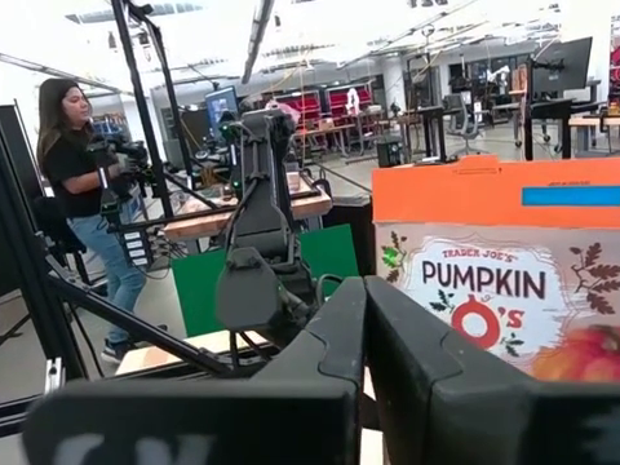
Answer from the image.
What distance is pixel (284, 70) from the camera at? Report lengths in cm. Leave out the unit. 518
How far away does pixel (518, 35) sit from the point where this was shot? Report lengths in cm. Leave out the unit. 511
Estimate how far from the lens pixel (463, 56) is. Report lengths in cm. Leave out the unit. 524
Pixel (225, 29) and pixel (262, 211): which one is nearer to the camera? pixel (262, 211)
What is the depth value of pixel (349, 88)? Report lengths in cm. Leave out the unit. 533
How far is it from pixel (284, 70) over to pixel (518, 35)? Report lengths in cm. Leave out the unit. 295
